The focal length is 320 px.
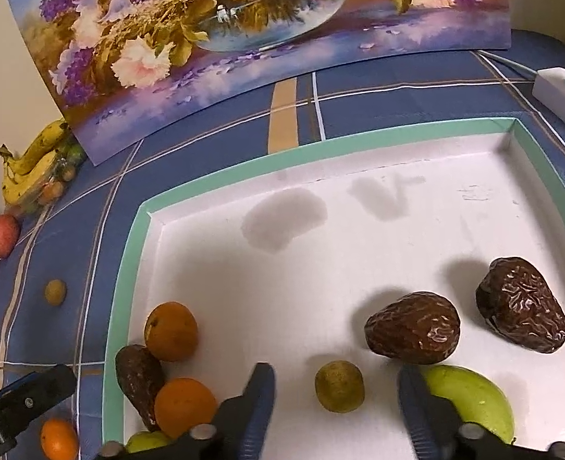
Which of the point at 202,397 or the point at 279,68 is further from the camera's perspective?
the point at 279,68

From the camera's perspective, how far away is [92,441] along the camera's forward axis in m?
0.178

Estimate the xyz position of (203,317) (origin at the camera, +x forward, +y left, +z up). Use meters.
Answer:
(0.197, 0.052, -0.054)

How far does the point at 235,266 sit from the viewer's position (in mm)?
209

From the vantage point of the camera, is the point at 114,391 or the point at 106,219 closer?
the point at 114,391

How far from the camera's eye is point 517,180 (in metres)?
0.172

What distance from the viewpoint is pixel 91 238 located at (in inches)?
12.16

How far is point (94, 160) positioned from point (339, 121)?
36.6cm

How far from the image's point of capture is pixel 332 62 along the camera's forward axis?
33.1 cm

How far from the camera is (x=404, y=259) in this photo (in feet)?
0.560

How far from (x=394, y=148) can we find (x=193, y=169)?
0.598ft

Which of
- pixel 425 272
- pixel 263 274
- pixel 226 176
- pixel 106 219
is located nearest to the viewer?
pixel 425 272

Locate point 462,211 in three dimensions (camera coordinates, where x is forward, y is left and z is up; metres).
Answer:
(0.174, -0.109, 0.015)

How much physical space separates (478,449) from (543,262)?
0.139 m

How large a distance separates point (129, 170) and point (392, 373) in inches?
13.96

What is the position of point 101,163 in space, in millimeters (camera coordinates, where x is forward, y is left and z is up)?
(418, 272, 109)

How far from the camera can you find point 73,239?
0.329 meters

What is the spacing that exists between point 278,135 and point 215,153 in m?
0.065

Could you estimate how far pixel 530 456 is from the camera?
0.154 ft

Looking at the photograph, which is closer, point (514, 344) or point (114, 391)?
point (514, 344)

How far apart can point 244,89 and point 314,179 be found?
20.1 cm

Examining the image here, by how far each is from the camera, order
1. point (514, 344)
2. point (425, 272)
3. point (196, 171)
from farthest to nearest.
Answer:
point (196, 171) → point (425, 272) → point (514, 344)

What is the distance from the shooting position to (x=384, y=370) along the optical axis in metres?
0.141
